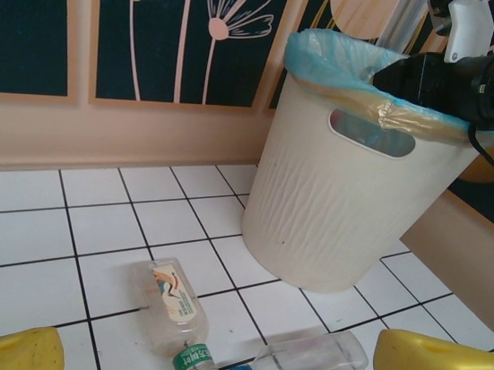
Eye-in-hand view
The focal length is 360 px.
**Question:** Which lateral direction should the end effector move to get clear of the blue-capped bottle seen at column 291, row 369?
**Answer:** left

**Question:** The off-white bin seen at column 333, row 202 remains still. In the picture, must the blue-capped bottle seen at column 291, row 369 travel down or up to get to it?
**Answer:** up

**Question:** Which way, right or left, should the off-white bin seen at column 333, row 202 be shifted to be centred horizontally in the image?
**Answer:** left

